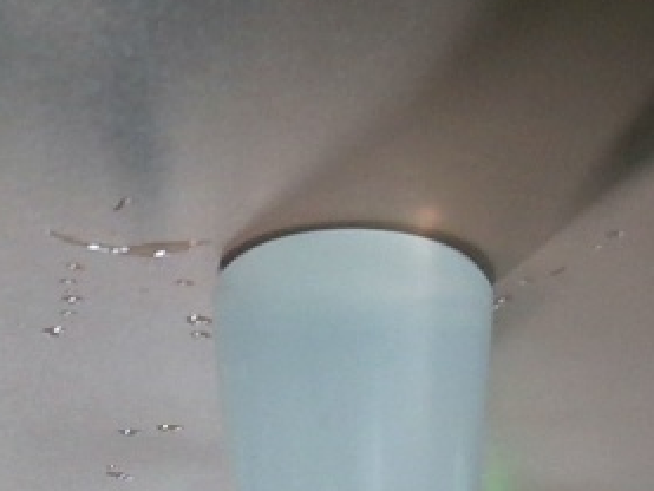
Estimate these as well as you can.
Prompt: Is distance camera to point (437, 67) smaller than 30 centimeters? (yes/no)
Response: yes

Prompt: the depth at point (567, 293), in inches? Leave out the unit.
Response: 10

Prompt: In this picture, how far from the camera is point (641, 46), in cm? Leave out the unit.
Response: 15

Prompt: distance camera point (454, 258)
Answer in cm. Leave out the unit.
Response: 21

